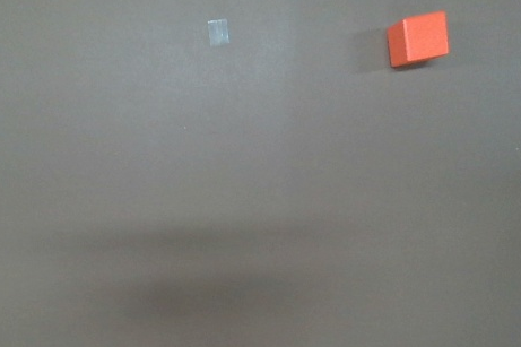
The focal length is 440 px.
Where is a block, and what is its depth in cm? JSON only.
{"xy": [418, 38], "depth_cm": 50.9}
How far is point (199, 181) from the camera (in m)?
0.581
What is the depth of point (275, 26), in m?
0.547
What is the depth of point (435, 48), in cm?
51.1
